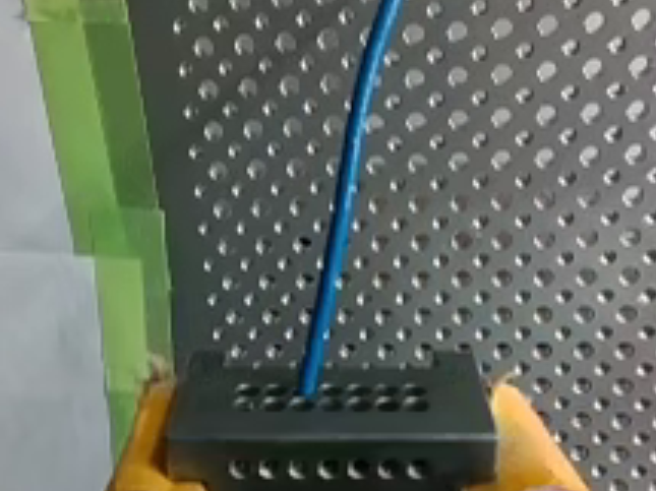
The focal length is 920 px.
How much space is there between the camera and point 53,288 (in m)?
0.50

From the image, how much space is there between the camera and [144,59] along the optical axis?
0.45 meters

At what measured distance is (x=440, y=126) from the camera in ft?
1.44

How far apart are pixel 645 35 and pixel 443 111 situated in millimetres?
93

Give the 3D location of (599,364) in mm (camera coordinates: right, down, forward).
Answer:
(139, 61, 470)

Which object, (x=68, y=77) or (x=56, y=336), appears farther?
(x=56, y=336)

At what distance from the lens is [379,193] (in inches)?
17.88

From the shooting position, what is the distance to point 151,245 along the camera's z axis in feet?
1.57

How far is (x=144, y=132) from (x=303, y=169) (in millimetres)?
81

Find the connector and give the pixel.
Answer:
(331,428)

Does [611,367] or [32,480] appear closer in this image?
[611,367]

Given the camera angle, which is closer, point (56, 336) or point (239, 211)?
point (239, 211)

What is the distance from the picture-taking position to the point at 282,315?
1.584ft

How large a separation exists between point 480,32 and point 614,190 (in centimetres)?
9.8

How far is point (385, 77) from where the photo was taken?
1.430 feet

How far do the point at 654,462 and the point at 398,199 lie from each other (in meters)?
0.20

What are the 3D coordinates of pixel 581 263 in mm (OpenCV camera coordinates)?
(124, 9, 453)

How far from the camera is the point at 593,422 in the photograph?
48.0cm
